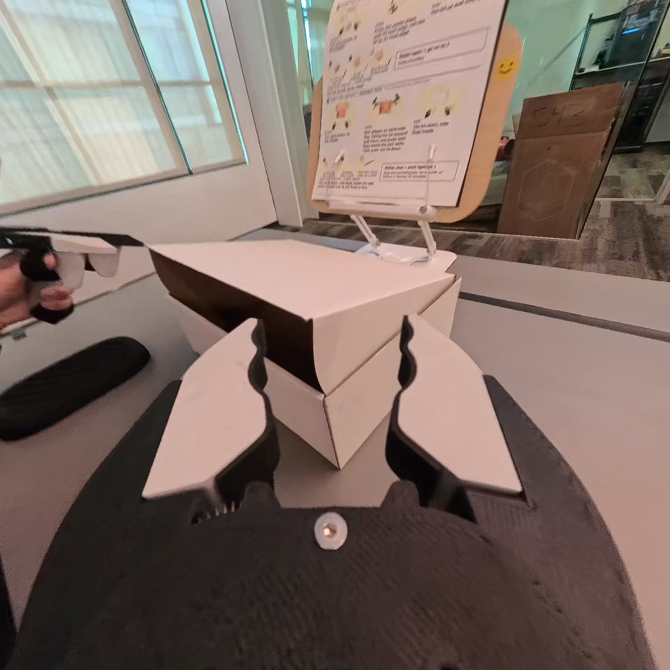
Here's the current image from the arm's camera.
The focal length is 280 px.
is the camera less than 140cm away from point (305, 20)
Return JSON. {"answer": false}
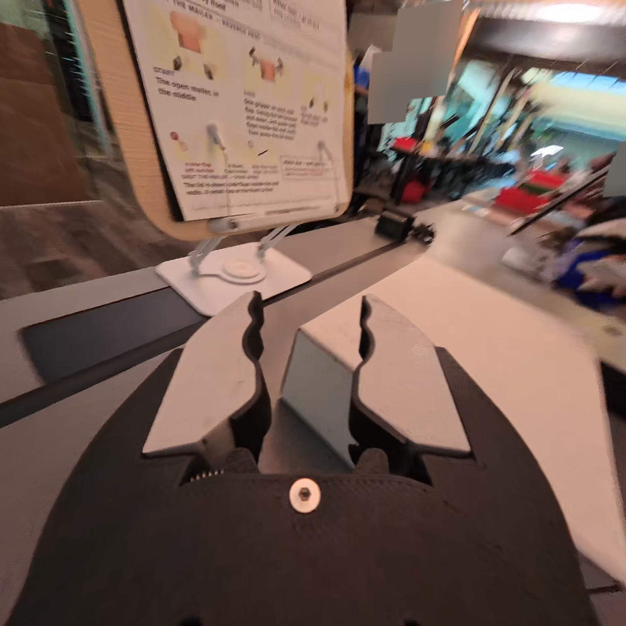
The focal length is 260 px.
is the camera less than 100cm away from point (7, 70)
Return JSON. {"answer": false}
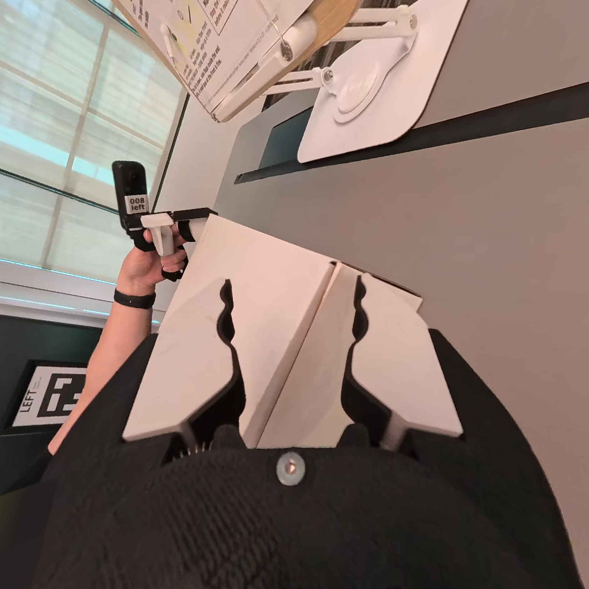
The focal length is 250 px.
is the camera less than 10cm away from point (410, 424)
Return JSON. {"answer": true}
